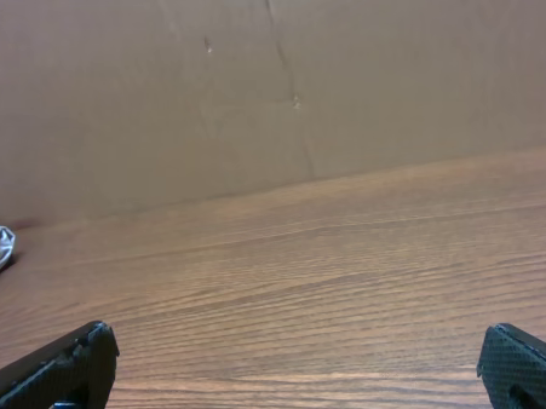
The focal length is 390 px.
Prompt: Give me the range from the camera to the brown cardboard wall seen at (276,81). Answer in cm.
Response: roughly 56.8cm

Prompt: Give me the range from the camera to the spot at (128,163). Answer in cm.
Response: roughly 68.8cm

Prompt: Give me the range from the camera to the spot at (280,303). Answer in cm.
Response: roughly 39.8cm

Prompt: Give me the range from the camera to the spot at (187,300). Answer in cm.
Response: roughly 44.5cm

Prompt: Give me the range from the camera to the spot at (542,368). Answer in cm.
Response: roughly 6.9cm

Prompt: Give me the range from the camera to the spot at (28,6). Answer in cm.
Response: roughly 57.7cm

